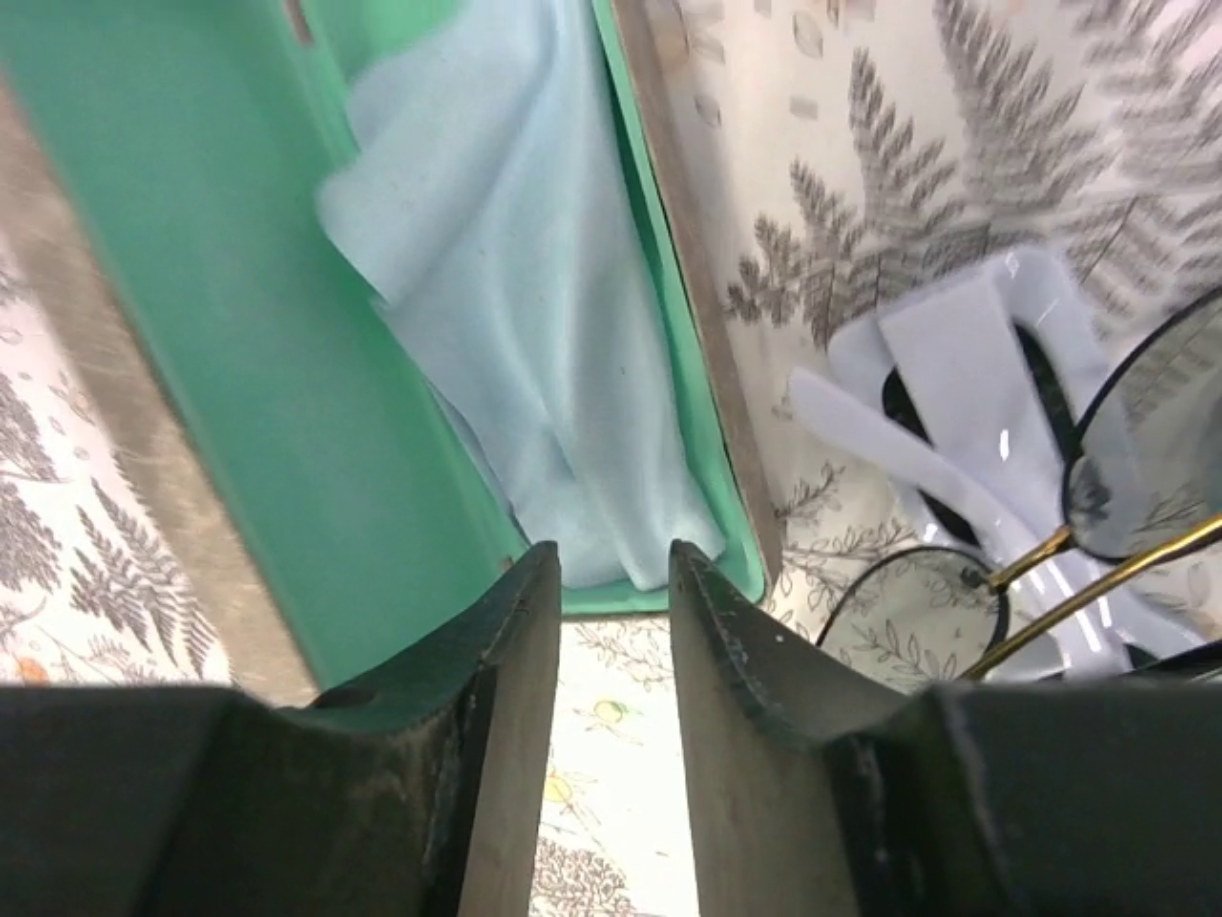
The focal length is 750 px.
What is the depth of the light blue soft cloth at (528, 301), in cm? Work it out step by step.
Real size ≈ 5.8 cm
Opposite edges: (395, 335), (645, 273)
Size in pixels = √((645 - 395)² + (335 - 273)²) = 258 px
Distance = focal length · real size / size in pixels = 750 · 5.8 / 258 = 16.9 cm
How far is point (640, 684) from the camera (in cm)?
20.9
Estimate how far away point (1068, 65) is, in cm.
12.4
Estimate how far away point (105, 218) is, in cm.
10.8
